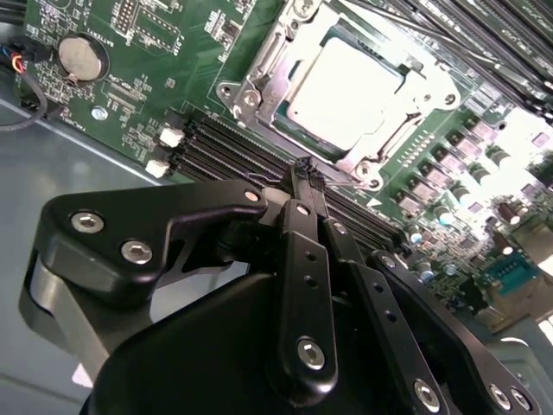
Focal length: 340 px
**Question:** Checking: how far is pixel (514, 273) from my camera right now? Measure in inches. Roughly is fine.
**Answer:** Its depth is about 8 inches.

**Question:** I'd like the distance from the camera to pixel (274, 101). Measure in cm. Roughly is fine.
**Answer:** Its depth is about 16 centimetres.

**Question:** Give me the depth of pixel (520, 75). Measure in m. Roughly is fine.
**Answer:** 0.15 metres.

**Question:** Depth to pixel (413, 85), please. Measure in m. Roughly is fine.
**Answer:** Around 0.16 metres.

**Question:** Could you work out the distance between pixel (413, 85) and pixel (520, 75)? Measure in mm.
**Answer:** roughly 49 millimetres

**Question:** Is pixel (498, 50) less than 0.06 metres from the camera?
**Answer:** no

